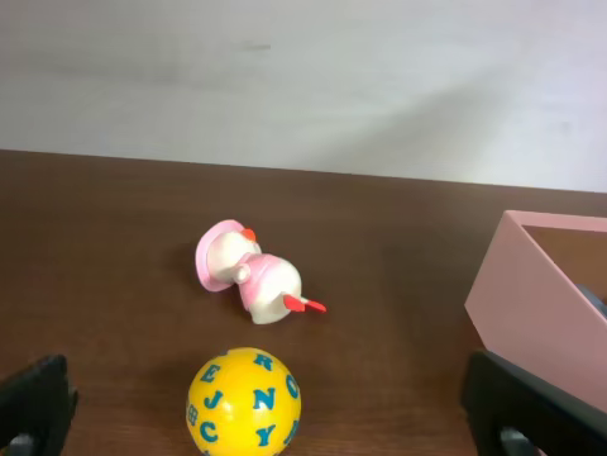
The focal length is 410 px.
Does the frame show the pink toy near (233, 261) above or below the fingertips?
above

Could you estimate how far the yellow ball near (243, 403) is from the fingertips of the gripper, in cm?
13.7

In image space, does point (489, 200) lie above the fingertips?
yes

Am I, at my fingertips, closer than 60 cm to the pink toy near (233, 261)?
yes

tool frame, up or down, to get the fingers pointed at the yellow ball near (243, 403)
down

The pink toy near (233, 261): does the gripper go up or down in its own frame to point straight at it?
down

